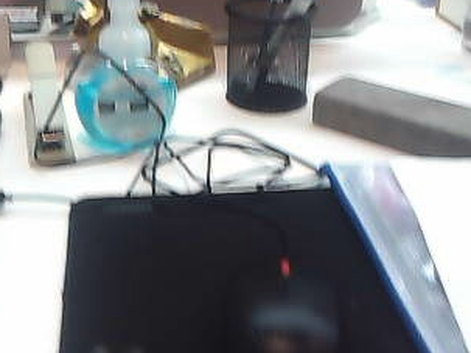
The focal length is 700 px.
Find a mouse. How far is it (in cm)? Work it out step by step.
Position in the image: (282, 316)
Opposite edges: (227, 329), (338, 329)
Span in pixels = 338 - 227 = 111 px
Actual span: about 5.8 cm
Distance from the camera = focal length * actual span / span in pixels = 700 * 5.8 / 111 = 36.6 cm
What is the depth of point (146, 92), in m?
0.600
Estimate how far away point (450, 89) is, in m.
0.759
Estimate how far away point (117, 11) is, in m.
0.595
